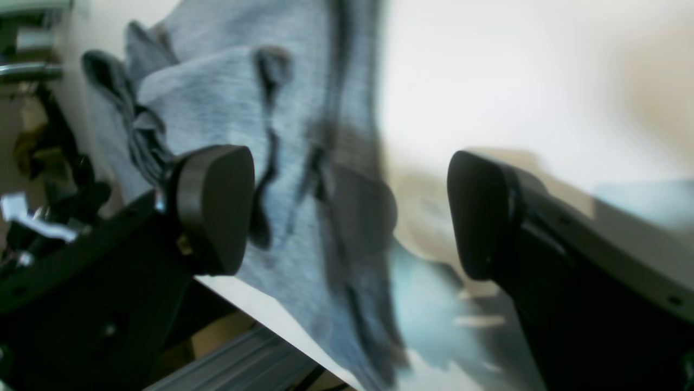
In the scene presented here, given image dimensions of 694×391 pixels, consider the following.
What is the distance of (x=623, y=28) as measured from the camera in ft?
0.25
